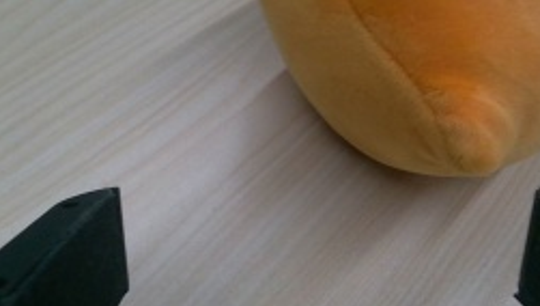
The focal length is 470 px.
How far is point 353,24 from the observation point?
12.9 cm

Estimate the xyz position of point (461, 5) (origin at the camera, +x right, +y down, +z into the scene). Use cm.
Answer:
(4.7, -3.6, 11.6)

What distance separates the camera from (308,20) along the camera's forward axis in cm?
14.1

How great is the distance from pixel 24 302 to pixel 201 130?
0.416 feet

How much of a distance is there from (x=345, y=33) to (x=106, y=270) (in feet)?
0.288

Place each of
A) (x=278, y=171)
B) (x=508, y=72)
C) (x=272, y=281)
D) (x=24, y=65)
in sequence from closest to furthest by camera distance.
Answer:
1. (x=508, y=72)
2. (x=272, y=281)
3. (x=278, y=171)
4. (x=24, y=65)

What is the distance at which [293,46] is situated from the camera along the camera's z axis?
15.5 centimetres

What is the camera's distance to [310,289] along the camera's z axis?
15.1 centimetres

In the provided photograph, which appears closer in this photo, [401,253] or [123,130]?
[401,253]

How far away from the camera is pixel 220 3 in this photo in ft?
0.761

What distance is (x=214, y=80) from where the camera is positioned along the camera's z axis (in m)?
0.202

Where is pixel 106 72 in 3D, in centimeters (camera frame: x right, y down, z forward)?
(-6.9, -3.4, 20.1)

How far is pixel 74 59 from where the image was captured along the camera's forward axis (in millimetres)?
204

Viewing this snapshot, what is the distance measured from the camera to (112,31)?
0.216 metres

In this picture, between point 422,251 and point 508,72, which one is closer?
point 508,72

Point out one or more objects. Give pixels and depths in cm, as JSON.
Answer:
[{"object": "toy", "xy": [461, 31], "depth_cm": 11.7}]

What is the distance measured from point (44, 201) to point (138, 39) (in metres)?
0.086

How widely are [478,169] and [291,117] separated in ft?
0.291
